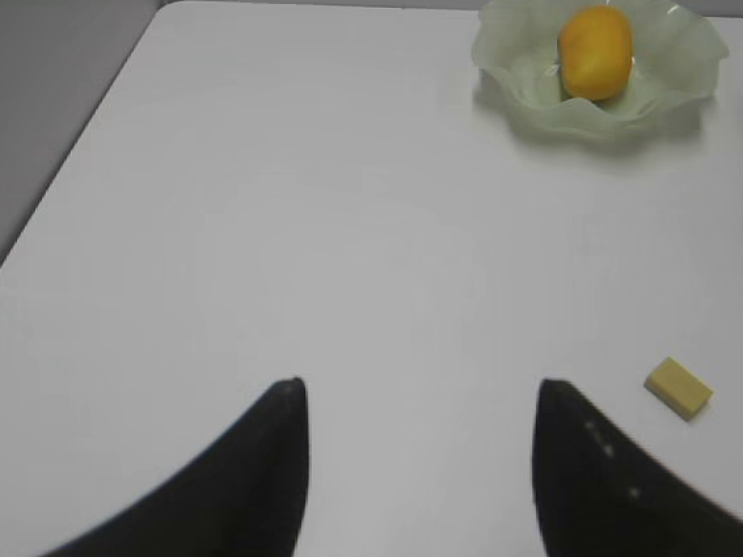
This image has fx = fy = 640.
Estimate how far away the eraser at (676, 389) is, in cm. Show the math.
Physical span ≈ 2.3 cm
Edges: (666, 402), (690, 373)
Apparent span = √((690 - 666)² + (402 - 373)²) = 38 px
Depth = focal length · physical span / apparent span = 640 · 2.3 / 38 = 38.7 cm
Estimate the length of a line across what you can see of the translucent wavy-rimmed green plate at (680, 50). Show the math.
Physical span ≈ 19.6 cm
Edges: (476, 40), (717, 79)
Apparent span = √((717 - 476)² + (79 - 40)²) = 244 px
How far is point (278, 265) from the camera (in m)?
0.457
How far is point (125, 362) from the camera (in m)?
0.405
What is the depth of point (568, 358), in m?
0.405
